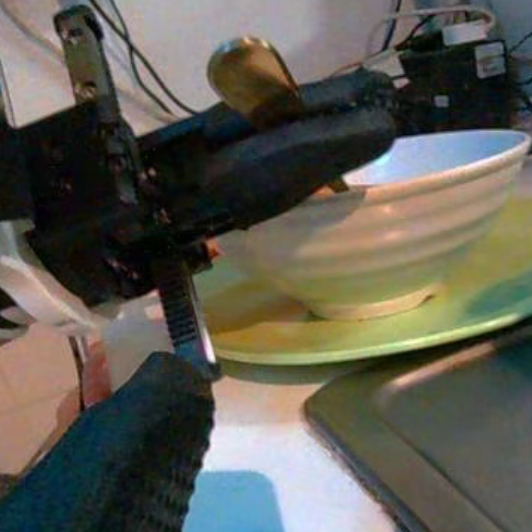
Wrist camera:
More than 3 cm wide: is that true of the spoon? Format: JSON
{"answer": false}
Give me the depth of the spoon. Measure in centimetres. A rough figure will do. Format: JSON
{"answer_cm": 16}
